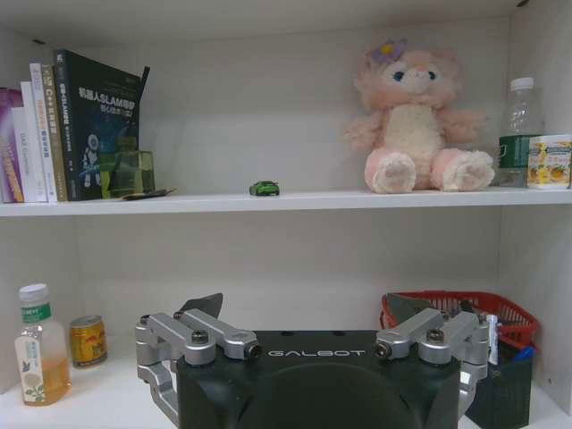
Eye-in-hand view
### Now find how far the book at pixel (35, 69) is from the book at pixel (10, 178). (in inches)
~7.9 inches

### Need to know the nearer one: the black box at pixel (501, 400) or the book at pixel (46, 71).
the black box

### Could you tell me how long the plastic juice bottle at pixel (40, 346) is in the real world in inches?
~8.1 inches

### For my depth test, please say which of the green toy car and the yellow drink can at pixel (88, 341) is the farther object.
the yellow drink can

